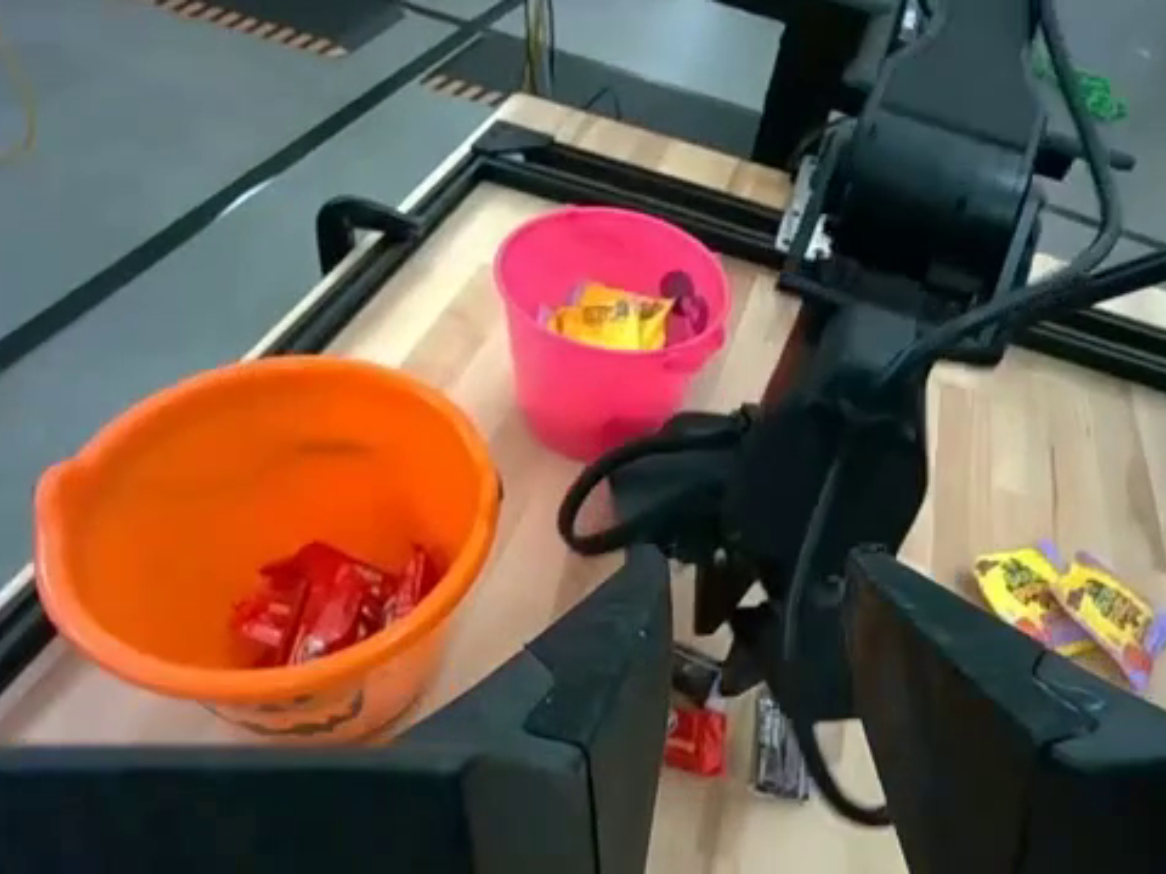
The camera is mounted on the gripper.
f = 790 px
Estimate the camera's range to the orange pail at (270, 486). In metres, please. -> Approximately 0.390m
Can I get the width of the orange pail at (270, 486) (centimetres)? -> Approximately 16.4cm
